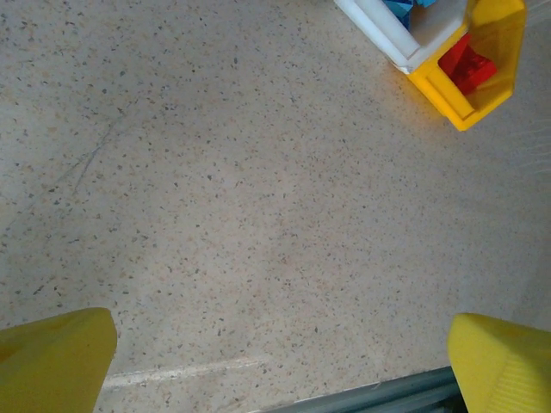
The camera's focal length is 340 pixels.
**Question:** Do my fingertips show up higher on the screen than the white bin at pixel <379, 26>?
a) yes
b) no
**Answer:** b

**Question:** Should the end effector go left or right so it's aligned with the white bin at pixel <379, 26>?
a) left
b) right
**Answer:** b

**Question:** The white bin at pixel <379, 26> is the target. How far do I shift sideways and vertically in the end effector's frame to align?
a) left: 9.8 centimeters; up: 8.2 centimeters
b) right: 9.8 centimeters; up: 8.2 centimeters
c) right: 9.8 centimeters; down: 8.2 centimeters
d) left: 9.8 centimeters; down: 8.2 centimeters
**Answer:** b

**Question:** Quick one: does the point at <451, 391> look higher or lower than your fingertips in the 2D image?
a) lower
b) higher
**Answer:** a

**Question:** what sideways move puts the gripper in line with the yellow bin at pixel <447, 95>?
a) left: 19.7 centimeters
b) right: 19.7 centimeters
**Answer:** b

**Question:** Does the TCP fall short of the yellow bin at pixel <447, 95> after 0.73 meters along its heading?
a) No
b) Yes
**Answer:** a

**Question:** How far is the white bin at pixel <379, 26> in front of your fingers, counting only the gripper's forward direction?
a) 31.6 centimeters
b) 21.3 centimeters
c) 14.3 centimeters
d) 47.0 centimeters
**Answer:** a

